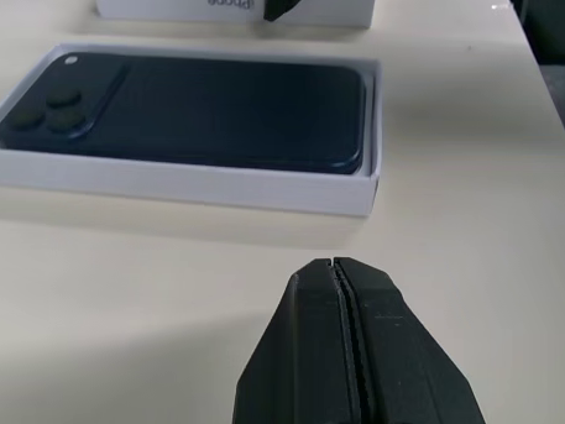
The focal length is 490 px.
Q: Is the distance from the camera to the point at column 272, row 193 smaller than the distance from the camera to the point at column 195, row 338?
A: No
Q: Is the distance from the camera to the point at column 497, row 4 smaller than the distance from the camera to the white box near column 367, row 174?
A: No
Q: Is the distance from the camera to the point at column 382, row 79 smaller than the distance from the camera to the point at column 199, row 0?
A: Yes
Q: Estimate the camera's range to the point at column 148, row 187. Roughly is fine. Use a full sentence.
A: The range from the camera to the point at column 148, row 187 is 196 mm.
Q: distance from the white box near column 367, row 174 to the point at column 199, row 0? Roughly is fine. Use a full sentence.
A: The vector from the white box near column 367, row 174 to the point at column 199, row 0 has a length of 169 mm.
